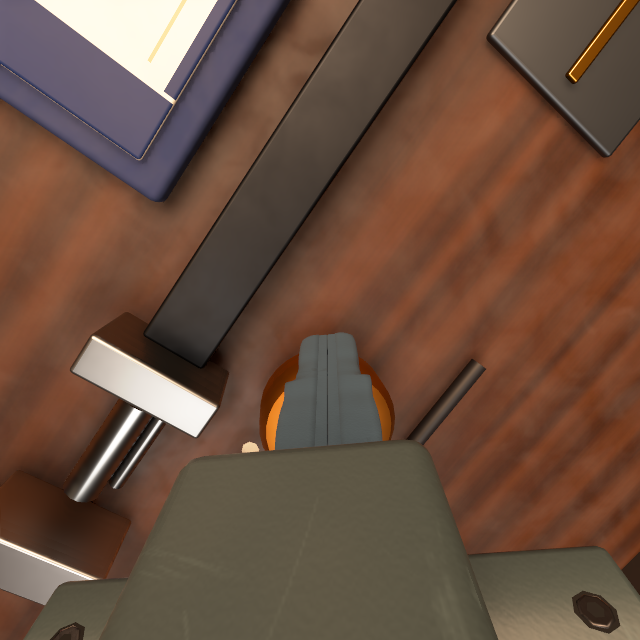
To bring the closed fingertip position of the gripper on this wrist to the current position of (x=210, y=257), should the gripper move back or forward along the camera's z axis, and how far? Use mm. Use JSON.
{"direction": "forward", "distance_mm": 94}

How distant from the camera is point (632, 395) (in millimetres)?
364

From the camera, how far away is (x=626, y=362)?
0.354 m

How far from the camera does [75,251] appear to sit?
0.278 m

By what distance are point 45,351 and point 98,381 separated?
0.282 ft

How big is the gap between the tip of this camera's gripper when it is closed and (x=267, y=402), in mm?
123

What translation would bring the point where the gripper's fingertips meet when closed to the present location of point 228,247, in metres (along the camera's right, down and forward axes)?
(-0.065, -0.062, 0.094)

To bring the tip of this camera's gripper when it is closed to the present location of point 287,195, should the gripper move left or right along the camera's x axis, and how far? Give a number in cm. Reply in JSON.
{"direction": "left", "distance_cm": 2.5}

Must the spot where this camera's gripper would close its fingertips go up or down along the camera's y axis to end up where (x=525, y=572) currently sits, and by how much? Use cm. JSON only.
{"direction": "down", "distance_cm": 2.0}

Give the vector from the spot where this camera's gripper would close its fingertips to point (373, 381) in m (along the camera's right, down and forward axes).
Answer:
(0.034, 0.030, 0.110)

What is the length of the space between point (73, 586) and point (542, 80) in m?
0.356

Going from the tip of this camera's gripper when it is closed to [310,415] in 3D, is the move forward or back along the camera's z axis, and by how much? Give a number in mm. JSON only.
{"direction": "back", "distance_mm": 58}

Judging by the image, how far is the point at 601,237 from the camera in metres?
0.320

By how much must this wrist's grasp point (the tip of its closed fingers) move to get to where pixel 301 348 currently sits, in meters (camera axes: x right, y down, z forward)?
(-0.011, -0.002, -0.013)

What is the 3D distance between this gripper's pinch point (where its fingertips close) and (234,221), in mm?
133

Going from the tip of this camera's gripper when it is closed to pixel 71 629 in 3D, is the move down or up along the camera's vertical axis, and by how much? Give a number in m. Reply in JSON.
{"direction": "down", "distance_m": 0.028}

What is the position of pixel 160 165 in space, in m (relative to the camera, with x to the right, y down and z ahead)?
(-0.101, -0.098, 0.250)

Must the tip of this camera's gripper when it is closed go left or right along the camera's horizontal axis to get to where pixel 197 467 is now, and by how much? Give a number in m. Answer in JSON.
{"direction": "left", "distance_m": 0.019}

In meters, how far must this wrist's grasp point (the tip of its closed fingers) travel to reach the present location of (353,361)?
0.029

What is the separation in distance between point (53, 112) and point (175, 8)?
94mm
